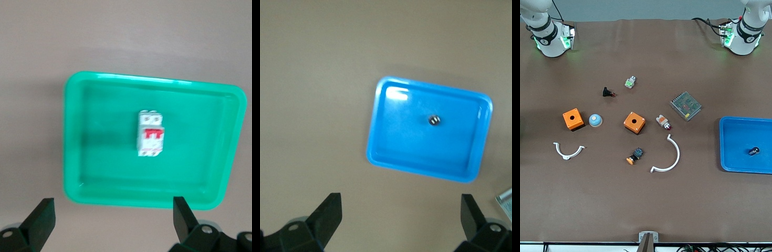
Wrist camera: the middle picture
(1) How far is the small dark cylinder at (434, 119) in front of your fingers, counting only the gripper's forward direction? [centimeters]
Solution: 40.4 centimeters
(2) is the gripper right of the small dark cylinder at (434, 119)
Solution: No
